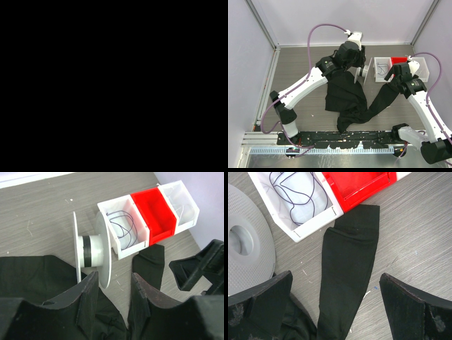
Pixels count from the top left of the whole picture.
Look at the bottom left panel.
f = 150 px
Prompt: On which side, left or right, of the fingers is the spool at (87, 251)?
Response: left

Prompt: How far ahead of the fingertips, along the approach axis, is the spool at (87, 251)? Report lengths in m.
Response: 0.155 m

